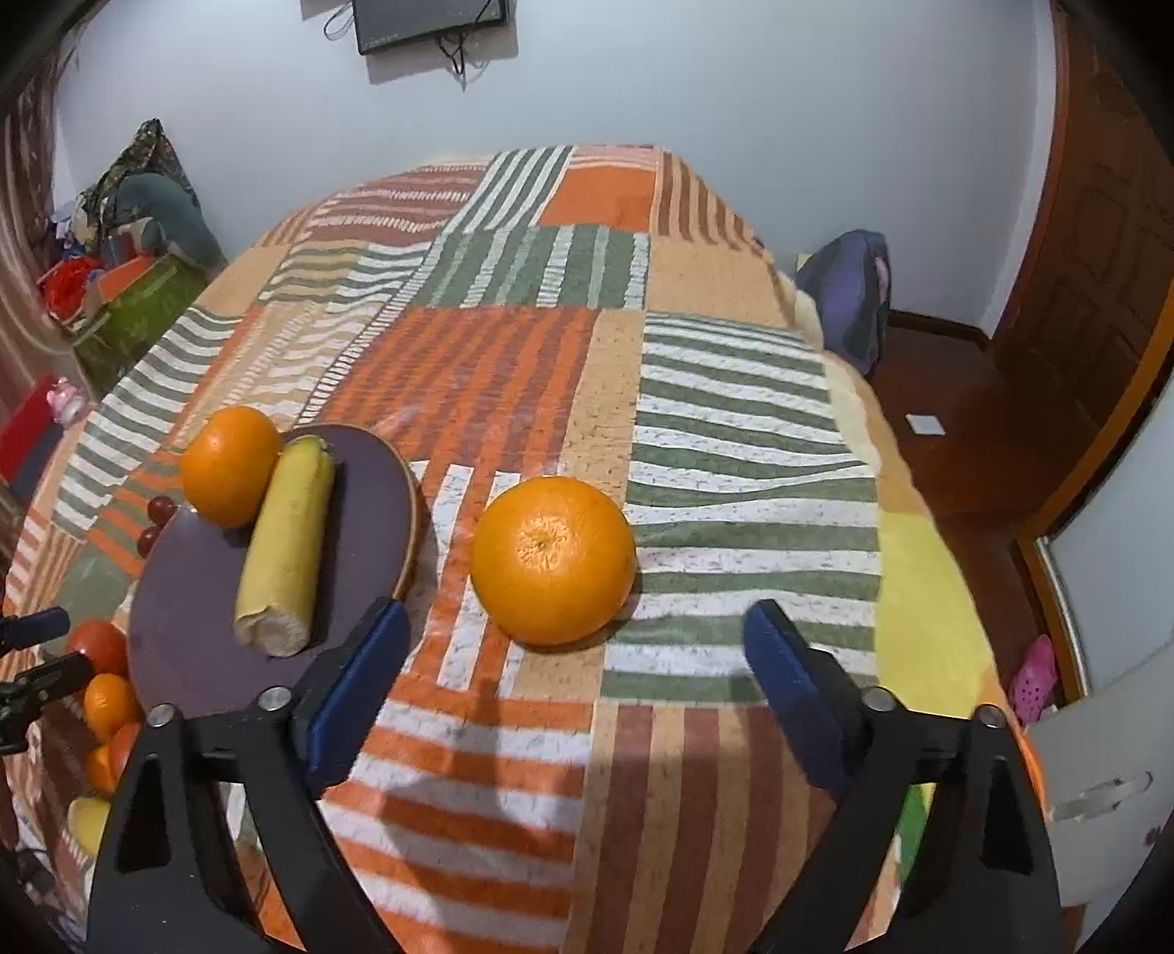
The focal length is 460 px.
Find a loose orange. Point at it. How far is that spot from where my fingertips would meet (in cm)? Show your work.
Where the fingertips would meet: pixel (577, 611), depth: about 12.9 cm
Loose orange: pixel (552, 560), depth: about 15.1 cm
Ahead = object depth - fingertip depth = 15.1 - 12.9 = 2.2 cm
Right of the fingertips: about -0.8 cm
Down from the fingertips: about -1.2 cm
Straight-line distance = sqrt(ahead^2 + right^2 + down^2) = sqrt(2.2^2 + (-0.8)^2 + (-1.2)^2) = 2.6 cm
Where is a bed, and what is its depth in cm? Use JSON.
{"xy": [734, 368], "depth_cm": 26.8}
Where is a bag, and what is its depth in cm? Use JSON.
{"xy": [851, 294], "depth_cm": 99.9}
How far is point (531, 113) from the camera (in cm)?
89.9
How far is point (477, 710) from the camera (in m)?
0.15
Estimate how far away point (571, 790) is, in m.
0.13
